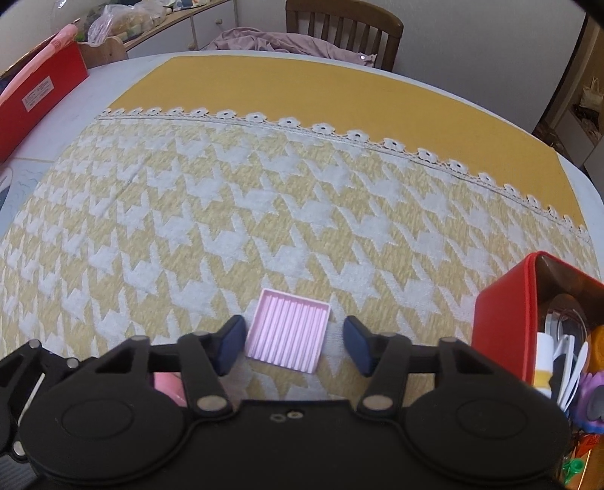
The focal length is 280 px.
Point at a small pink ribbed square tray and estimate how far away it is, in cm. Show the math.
Position in the image: (288, 335)
Opposite edges: (252, 321), (324, 340)
Size in the image = sqrt((324 - 252)^2 + (340 - 321)^2) = 74 px
Physical size ≈ 4.4 cm
Depth = focal length * physical size / size in the image = 280 * 4.4 / 74 = 16.6 cm
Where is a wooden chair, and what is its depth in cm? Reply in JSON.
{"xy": [343, 29], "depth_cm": 72.2}
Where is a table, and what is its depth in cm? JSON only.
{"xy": [264, 83], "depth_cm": 30.3}
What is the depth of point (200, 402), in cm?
5.5
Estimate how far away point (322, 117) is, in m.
0.27
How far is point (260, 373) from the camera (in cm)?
15.3
